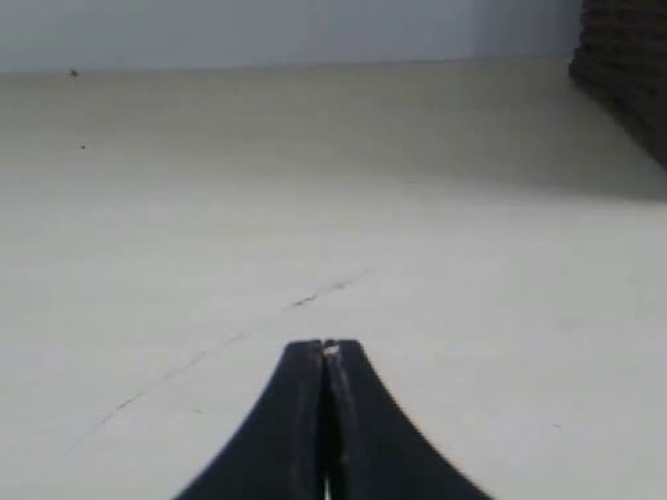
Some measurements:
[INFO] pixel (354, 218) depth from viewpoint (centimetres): 45.8
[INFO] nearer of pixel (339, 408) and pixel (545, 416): pixel (339, 408)
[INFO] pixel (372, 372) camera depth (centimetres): 10.1
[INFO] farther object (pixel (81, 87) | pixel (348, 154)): pixel (81, 87)
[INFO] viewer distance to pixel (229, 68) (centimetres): 67.7
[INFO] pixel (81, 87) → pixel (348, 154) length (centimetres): 30.3
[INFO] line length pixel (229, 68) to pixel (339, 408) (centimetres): 63.2
